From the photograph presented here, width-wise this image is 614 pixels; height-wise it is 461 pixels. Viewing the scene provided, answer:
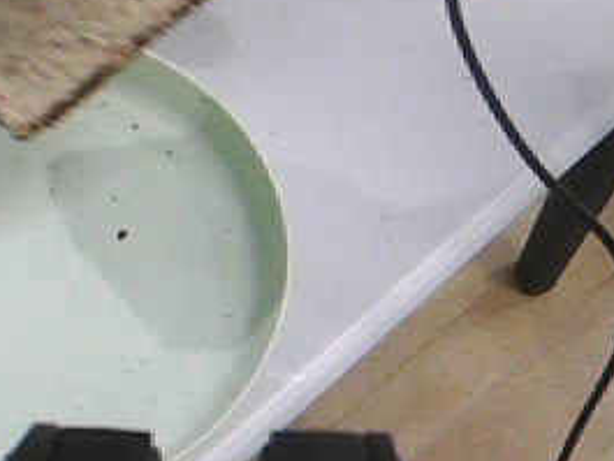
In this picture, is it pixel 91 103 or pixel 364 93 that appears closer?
pixel 91 103

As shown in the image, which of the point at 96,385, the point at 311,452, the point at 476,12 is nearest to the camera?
the point at 311,452

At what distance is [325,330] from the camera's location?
1.284 ft

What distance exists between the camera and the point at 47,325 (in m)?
0.373

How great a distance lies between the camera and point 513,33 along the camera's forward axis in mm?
476

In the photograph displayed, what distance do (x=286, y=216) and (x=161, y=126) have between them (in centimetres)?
6.4

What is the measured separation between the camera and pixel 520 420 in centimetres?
119.7

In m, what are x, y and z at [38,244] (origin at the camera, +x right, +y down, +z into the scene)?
(-0.093, 0.005, 0.387)

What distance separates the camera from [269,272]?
386 mm

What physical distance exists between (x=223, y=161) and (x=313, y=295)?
2.31 inches

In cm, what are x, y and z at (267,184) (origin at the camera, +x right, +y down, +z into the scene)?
(-1.4, -1.6, 39.5)

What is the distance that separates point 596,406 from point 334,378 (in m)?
0.886

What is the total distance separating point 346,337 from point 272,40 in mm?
131

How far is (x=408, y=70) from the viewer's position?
45.7 cm

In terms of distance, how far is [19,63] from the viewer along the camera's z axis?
26.3 centimetres

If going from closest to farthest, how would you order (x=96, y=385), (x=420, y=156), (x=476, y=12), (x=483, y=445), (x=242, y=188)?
1. (x=96, y=385)
2. (x=242, y=188)
3. (x=420, y=156)
4. (x=476, y=12)
5. (x=483, y=445)

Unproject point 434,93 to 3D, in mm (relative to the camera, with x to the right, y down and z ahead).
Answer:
(50, -54, 453)

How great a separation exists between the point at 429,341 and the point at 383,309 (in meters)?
0.836

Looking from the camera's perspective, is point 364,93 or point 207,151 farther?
point 364,93

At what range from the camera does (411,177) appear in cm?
43.0

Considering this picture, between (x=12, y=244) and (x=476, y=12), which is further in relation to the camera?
(x=476, y=12)

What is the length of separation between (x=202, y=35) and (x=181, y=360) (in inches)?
5.62

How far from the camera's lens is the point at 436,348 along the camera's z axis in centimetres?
122.2
